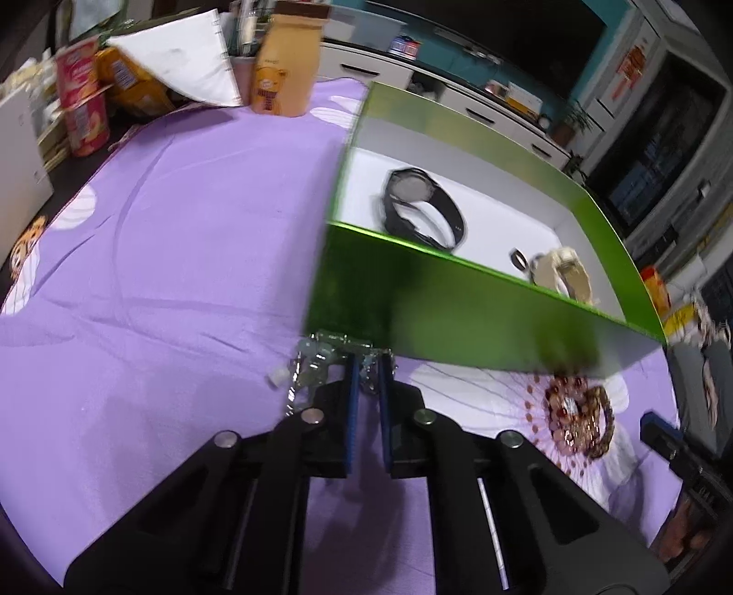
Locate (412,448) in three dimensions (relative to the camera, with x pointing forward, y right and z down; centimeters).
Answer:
(6.9, 1.3, 4.4)

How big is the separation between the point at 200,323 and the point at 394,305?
91mm

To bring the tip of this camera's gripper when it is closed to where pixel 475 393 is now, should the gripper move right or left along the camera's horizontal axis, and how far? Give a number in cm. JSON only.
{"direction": "right", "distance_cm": 6.1}

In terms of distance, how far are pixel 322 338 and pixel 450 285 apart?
6.5 centimetres

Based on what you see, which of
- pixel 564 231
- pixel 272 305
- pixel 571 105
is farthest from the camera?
pixel 571 105

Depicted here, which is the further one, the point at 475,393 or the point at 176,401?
the point at 475,393

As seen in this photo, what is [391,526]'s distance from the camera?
0.091m

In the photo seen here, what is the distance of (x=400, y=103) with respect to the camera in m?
0.207

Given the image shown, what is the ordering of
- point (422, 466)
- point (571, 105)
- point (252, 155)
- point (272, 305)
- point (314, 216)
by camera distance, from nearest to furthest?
point (422, 466), point (272, 305), point (314, 216), point (252, 155), point (571, 105)

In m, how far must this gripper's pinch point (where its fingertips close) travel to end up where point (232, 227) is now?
0.111

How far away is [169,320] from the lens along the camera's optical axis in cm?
11.2

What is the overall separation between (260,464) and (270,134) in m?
0.262

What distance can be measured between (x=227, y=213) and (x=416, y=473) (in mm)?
170

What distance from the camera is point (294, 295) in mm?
142

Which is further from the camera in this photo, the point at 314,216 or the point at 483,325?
the point at 314,216

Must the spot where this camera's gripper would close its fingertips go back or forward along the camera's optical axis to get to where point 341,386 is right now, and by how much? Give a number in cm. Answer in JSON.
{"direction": "back", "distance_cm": 3.4}

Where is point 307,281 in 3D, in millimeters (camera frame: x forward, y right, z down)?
(149, -32, -5)

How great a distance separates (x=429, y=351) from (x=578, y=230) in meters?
0.269

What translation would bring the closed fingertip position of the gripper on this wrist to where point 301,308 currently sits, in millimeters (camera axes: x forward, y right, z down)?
(9, -33, -26)

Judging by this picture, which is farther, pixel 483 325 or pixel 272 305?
pixel 272 305

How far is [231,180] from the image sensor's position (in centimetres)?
17.6

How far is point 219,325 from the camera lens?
120 mm

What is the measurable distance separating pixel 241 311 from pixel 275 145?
16.7 centimetres

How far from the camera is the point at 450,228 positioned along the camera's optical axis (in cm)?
21.8

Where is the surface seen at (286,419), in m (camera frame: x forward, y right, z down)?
(0.077, -0.024, 0.039)

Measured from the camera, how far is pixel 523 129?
1.530 m

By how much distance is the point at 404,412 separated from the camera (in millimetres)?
83
